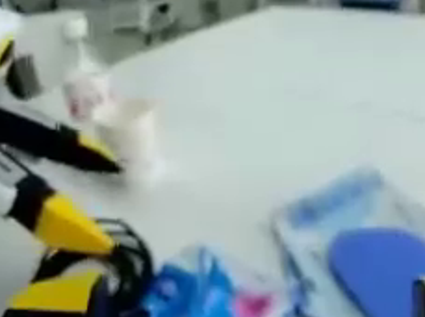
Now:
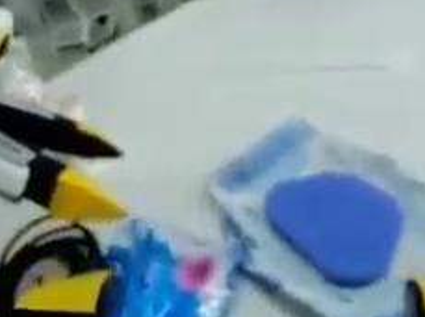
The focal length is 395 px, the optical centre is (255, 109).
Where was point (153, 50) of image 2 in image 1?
[219, 56]
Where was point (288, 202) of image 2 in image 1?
[350, 252]
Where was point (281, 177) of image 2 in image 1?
[347, 224]
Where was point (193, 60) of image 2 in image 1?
[261, 76]
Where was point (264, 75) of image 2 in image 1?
[333, 107]
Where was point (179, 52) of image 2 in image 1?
[246, 64]
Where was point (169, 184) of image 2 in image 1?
[230, 207]
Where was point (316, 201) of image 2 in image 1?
[379, 256]
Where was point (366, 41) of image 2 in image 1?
out of view
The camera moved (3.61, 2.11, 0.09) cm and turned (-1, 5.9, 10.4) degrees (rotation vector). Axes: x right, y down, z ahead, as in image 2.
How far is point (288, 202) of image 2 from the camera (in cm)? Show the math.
Same point in image 1: (350, 252)
Lens distortion: too large to triangulate
Depth ~ 27.7 cm
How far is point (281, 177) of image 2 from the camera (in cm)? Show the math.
Same point in image 1: (347, 224)
Lens distortion: too large to triangulate
Depth ~ 30.9 cm
